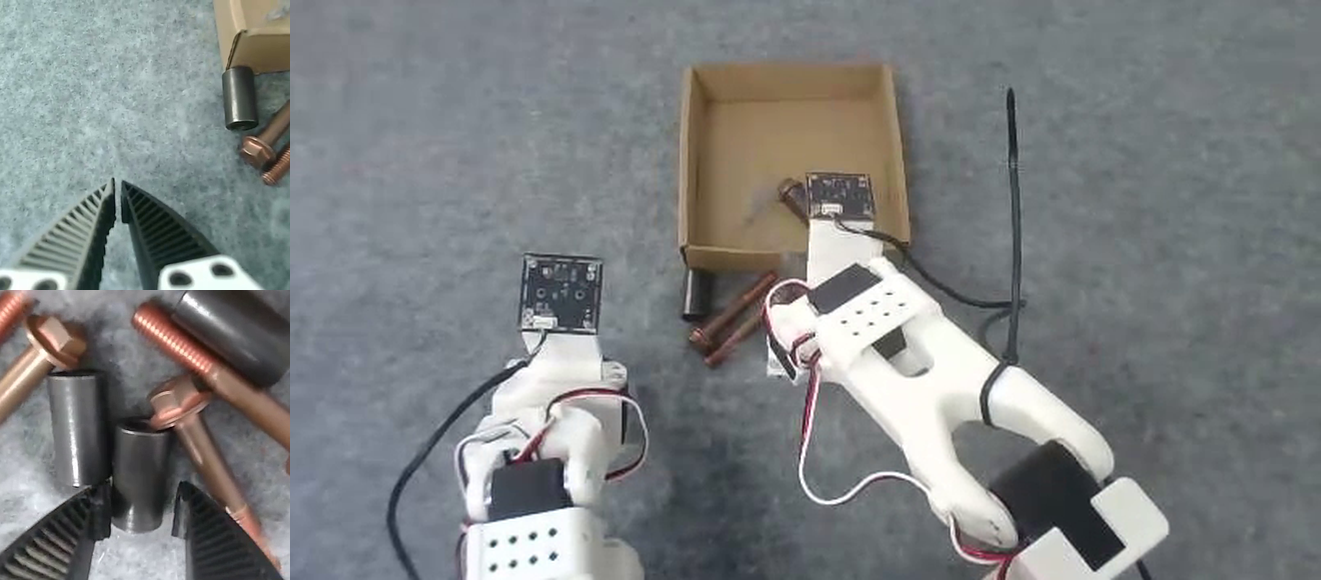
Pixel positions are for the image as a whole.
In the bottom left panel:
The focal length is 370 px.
The range from the camera to the dark sleeve at x=139, y=460 is 4.5 in.
The range from the camera to the copper bolt at x=199, y=442 is 4.5 in.
The range from the camera to point x=16, y=533 is 5.6 in.
